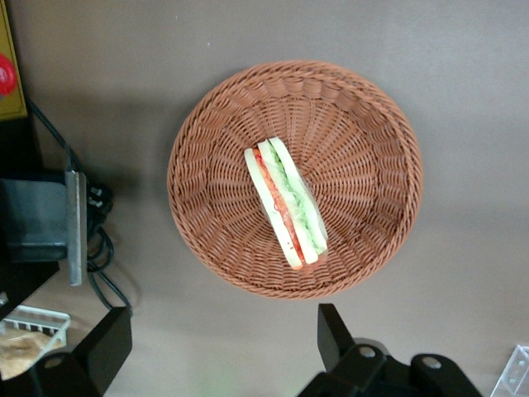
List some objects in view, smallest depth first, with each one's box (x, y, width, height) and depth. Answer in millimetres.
1. wrapped sandwich: [244, 137, 84, 133], 333 mm
2. brown wicker basket: [167, 60, 255, 239], 387 mm
3. white plastic basket: [0, 305, 71, 57], 525 mm

